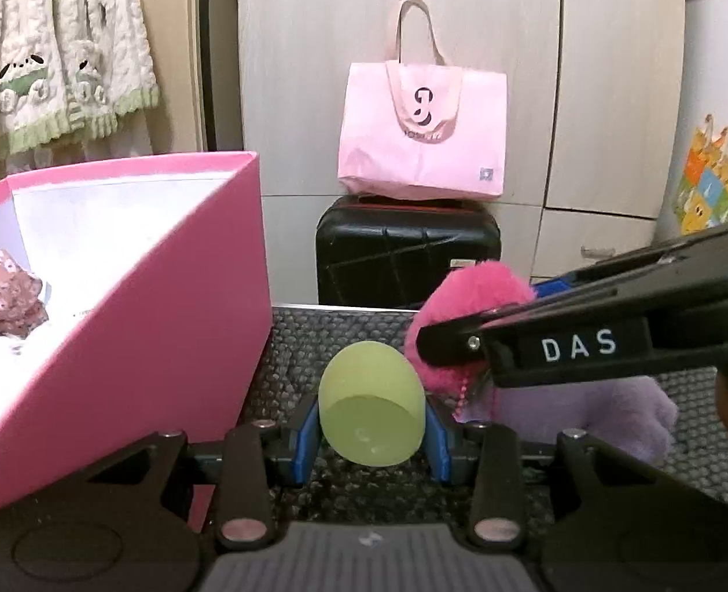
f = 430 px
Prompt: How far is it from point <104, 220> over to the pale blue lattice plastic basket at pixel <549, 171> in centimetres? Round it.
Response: no pale blue lattice plastic basket in view

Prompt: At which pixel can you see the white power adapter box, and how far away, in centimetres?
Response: no white power adapter box in view

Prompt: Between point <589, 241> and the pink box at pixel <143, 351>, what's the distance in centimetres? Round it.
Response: 110

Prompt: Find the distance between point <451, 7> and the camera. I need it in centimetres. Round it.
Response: 74

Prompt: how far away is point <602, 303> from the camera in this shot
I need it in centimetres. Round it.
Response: 9

